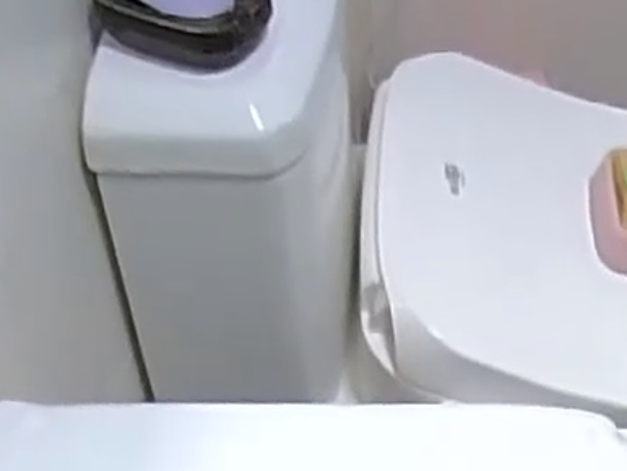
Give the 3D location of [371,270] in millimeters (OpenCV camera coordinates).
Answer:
(46, 28, 892)

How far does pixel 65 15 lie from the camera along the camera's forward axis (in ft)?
2.681

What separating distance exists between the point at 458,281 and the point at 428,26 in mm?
781

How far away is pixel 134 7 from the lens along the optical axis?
74.9cm

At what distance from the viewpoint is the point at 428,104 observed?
1007mm

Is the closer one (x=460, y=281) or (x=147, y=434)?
(x=147, y=434)

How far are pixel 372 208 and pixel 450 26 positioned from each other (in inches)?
30.95

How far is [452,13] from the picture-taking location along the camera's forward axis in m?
1.618

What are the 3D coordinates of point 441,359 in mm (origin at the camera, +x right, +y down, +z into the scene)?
(101, 99, 887)

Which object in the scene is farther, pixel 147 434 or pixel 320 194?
pixel 320 194

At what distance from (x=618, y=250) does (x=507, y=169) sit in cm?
12.4

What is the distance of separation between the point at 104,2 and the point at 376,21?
34.35 inches

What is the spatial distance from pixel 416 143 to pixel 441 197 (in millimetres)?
51

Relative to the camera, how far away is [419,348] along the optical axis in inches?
35.26

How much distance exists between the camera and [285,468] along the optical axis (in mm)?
548

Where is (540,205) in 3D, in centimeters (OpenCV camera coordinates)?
(20.3, -2.6, 100.9)

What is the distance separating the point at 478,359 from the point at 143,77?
0.350 meters

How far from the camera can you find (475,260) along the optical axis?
0.948m

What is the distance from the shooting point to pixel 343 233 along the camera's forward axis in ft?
3.189

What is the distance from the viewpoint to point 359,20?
1572 mm
